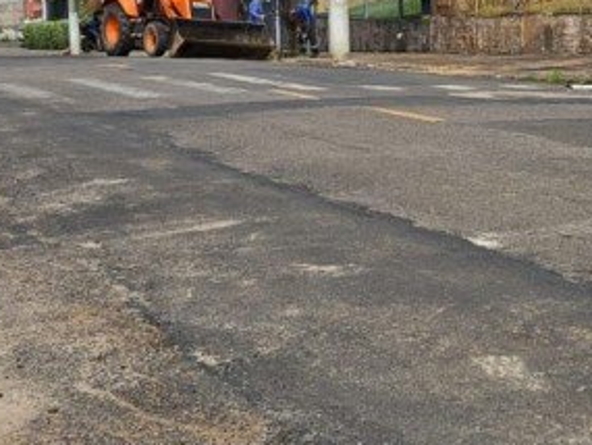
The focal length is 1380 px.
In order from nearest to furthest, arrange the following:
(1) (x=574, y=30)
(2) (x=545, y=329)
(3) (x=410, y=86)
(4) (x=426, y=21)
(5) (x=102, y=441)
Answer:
(5) (x=102, y=441)
(2) (x=545, y=329)
(3) (x=410, y=86)
(1) (x=574, y=30)
(4) (x=426, y=21)

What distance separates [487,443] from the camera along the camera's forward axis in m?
4.75

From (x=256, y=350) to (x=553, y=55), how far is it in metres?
26.9

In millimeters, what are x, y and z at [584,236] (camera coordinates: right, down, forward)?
(1692, 80, 7992)

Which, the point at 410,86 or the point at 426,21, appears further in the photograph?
the point at 426,21

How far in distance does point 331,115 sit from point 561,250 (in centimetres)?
749

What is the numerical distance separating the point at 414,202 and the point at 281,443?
4614 mm

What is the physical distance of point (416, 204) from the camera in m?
9.31

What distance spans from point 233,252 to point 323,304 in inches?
55.7

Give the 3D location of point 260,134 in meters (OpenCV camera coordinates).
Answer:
(-0.33, -0.85, 13.46)

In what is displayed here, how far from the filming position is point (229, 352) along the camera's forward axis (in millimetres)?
6125

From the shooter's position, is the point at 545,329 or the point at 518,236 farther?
the point at 518,236

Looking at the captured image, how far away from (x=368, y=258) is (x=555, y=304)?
4.87ft

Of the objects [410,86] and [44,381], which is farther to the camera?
[410,86]

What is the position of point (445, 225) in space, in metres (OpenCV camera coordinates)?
(0.93, 0.02, 8.55)

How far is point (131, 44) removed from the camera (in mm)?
34752

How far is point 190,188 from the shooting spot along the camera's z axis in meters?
10.4

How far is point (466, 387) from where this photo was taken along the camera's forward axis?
17.6 feet

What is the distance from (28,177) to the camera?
11.5m

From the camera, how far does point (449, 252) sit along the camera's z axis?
7.77 metres

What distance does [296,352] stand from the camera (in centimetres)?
603

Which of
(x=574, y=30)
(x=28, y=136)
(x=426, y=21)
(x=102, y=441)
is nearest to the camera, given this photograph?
(x=102, y=441)

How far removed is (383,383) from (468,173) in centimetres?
522
